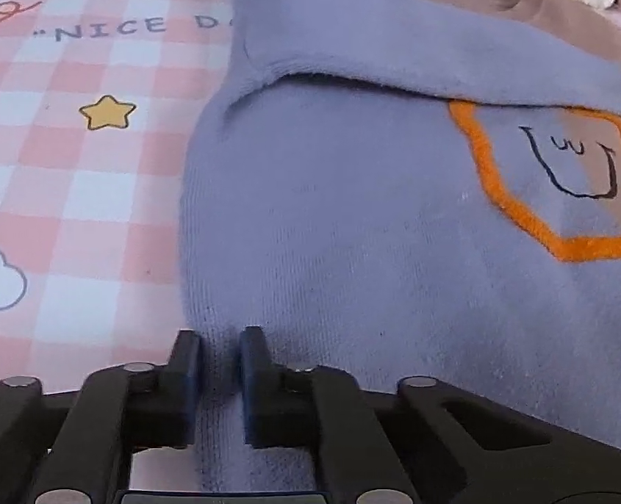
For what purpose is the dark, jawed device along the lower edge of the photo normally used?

Grasping and holding objects

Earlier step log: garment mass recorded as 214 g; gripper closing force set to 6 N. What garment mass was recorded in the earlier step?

214 g

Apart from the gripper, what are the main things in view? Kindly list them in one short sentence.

A blue-grey knitted garment with an orange outline and a smiling face lies on a pink and white checked surface printed with a star, a cloud and lettering.

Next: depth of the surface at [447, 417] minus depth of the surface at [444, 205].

-0.138 metres.

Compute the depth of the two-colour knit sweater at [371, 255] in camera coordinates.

0.194 metres.

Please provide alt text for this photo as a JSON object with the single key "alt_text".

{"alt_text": "A dark gripper over a blue-grey knitted garment with an orange outline and a smiling face, lying on a pink and white checked surface."}

